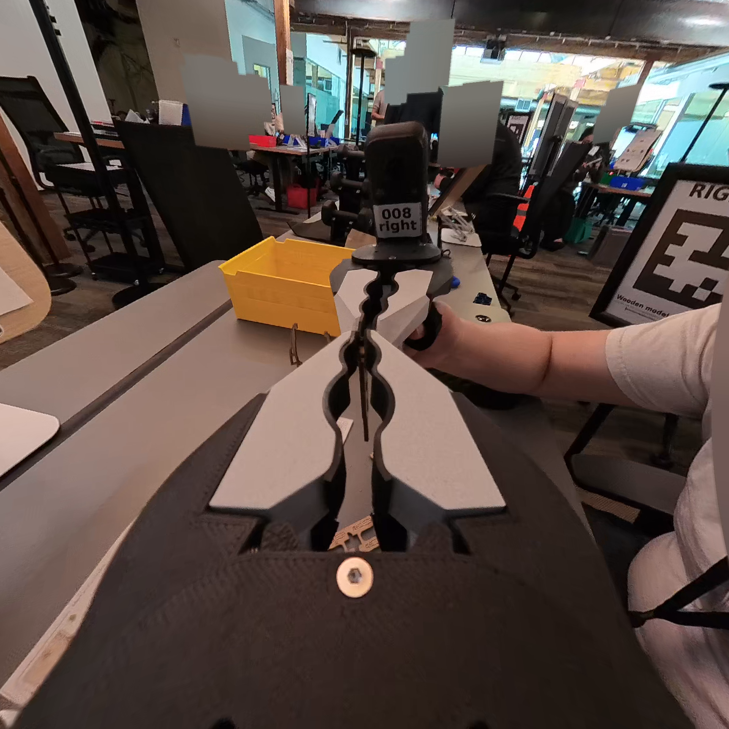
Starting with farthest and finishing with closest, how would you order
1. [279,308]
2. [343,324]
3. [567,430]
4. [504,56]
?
[504,56] > [567,430] > [279,308] > [343,324]

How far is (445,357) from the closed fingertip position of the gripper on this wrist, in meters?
0.211

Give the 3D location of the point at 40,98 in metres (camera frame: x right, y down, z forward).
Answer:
(-2.127, -1.748, 2.008)

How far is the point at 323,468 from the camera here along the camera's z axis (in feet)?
0.239

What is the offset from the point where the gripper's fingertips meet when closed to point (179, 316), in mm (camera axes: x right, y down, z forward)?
(-347, -77, 423)

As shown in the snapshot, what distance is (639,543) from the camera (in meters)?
0.449

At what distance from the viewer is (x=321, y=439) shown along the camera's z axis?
0.264 feet

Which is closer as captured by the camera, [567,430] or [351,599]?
[351,599]

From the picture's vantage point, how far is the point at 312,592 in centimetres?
4.9

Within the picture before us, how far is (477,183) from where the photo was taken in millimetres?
1932

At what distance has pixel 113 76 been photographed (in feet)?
16.152

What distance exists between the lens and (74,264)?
7.392 feet

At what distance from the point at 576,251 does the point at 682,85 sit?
138.45 inches

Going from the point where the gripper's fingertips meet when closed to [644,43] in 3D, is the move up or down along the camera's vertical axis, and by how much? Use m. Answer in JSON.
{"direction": "up", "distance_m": 4.572}

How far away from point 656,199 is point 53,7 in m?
6.427

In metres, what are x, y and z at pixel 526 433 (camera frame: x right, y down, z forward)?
(0.221, 0.094, 0.416)

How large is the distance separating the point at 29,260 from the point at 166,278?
2.348 metres

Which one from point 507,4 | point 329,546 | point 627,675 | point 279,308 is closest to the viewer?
point 627,675

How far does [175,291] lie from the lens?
25.53 inches

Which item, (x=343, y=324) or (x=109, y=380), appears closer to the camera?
(x=343, y=324)

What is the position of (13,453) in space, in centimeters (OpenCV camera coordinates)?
(-36.7, 9.3, 32.0)

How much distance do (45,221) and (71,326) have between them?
3.801ft

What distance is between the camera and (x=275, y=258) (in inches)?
27.55

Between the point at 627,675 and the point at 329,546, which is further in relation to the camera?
the point at 329,546

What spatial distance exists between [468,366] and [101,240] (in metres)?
3.589

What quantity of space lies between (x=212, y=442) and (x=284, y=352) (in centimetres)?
44.4

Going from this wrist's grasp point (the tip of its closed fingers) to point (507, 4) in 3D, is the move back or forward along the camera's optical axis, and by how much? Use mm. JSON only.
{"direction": "forward", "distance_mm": 4070}
